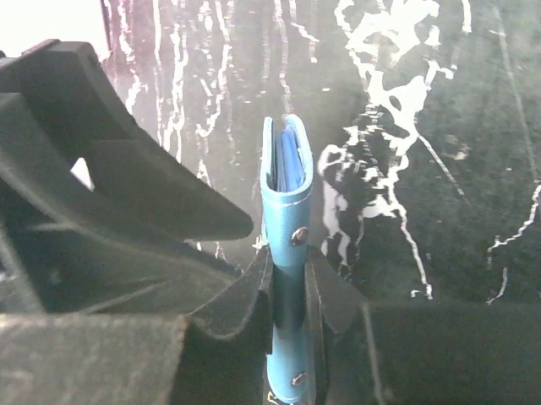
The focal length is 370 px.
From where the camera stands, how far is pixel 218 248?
0.32 m

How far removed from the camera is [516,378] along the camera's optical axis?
2.8 cm

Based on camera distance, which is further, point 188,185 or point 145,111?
point 145,111

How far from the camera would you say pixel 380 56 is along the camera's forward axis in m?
0.16

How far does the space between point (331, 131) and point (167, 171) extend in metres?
0.09

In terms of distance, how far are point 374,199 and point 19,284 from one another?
149 millimetres

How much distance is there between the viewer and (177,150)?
348 millimetres

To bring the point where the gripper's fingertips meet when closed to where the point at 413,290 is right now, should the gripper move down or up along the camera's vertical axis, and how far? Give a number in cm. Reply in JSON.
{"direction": "down", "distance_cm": 2.1}

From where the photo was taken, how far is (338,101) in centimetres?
18.3

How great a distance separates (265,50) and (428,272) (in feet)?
0.51

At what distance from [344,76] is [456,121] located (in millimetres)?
62

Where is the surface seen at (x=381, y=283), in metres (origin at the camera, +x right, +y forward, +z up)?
(0.056, 0.181, -0.041)

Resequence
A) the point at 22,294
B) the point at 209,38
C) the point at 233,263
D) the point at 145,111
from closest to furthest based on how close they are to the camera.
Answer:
the point at 22,294 → the point at 209,38 → the point at 233,263 → the point at 145,111

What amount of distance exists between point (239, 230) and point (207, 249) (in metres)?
0.13

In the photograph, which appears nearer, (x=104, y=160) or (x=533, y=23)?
(x=533, y=23)

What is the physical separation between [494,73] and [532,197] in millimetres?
46

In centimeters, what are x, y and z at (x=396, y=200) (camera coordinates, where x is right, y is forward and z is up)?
(5.8, 16.5, 0.1)

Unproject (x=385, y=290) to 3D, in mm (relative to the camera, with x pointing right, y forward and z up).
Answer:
(58, 180, -44)

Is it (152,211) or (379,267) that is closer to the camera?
(379,267)

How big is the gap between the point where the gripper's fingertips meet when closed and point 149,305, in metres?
0.07

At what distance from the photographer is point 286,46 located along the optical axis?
0.21 meters

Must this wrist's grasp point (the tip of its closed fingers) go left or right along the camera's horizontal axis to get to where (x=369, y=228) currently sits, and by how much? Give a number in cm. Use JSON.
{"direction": "right", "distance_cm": 4.1}

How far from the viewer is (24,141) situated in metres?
0.12

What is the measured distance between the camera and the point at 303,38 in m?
0.20

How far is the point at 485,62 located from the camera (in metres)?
0.13

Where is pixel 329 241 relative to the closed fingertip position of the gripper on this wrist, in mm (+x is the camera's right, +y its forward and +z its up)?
(25, 58, -2)

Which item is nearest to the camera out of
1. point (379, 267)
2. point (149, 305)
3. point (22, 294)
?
point (22, 294)
